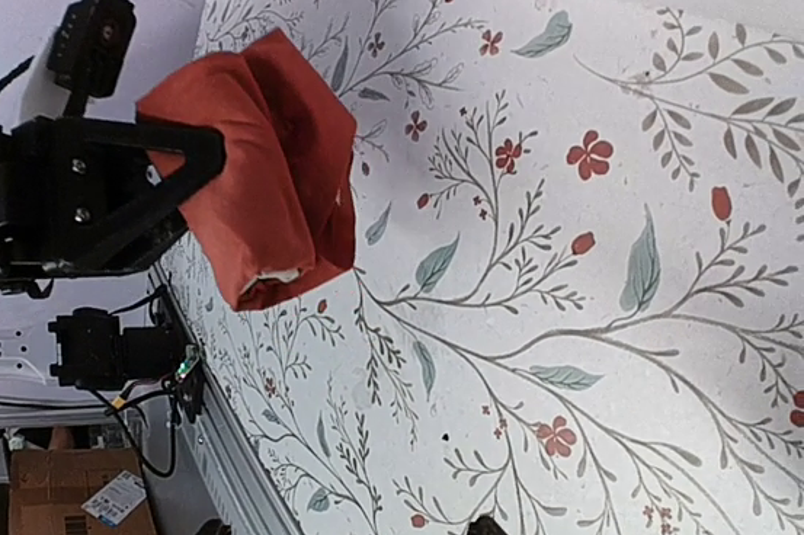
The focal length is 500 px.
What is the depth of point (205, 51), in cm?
51.9
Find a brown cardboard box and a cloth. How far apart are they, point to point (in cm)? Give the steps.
Brown cardboard box: pixel (50, 480), depth ≈ 75.7 cm
Cloth: pixel (272, 218), depth ≈ 17.3 cm
Difference in the image plane ≈ 63.7 cm
Depth difference = 75.7 − 17.3 = 58.4 cm
Distance = √(difference in the image plane² + depth difference²) = √(63.7² + 58.4²) = 86.4 cm
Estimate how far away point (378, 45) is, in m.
0.24
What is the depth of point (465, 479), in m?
0.19
